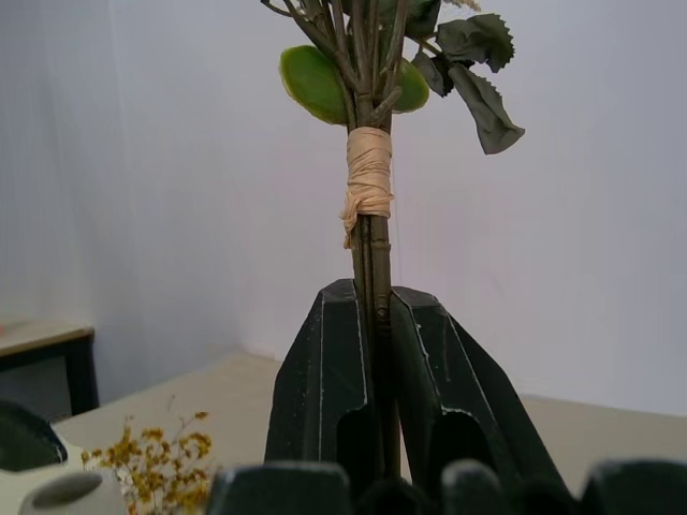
Input: the depth at pixel (354, 100)?
(A) 22.4 cm
(B) 103.0 cm
(C) 10.4 cm
(D) 48.0 cm
Output: C
Input: the depth at pixel (384, 29)?
(A) 10.6 cm
(B) 23.2 cm
(C) 4.9 cm
(D) 2.2 cm
Output: A
Input: the depth at pixel (315, 112)?
(A) 10.3 cm
(B) 6.3 cm
(C) 3.8 cm
Output: A
Input: the depth at pixel (664, 202)?
(A) 47.6 cm
(B) 79.2 cm
Output: A
Input: the depth at pixel (436, 75)?
(A) 40.8 cm
(B) 22.5 cm
(C) 74.1 cm
(D) 12.4 cm
Output: D
Input: the depth at pixel (407, 337)?
(A) 2.3 cm
(B) 4.1 cm
(C) 13.0 cm
(D) 7.3 cm
Output: D
